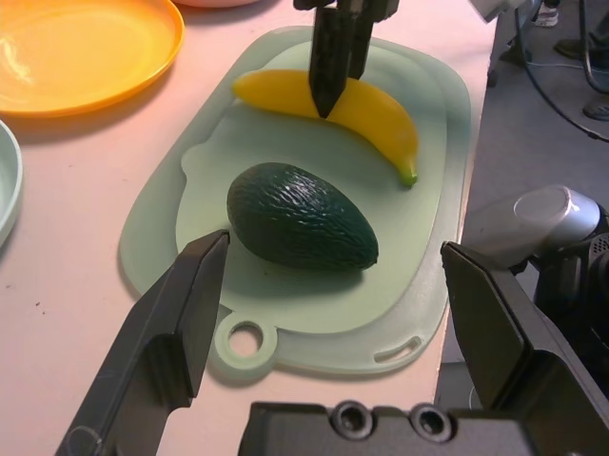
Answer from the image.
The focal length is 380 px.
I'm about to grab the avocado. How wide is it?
About 5.2cm.
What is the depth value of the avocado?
About 19.6cm.
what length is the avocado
About 8.8cm.
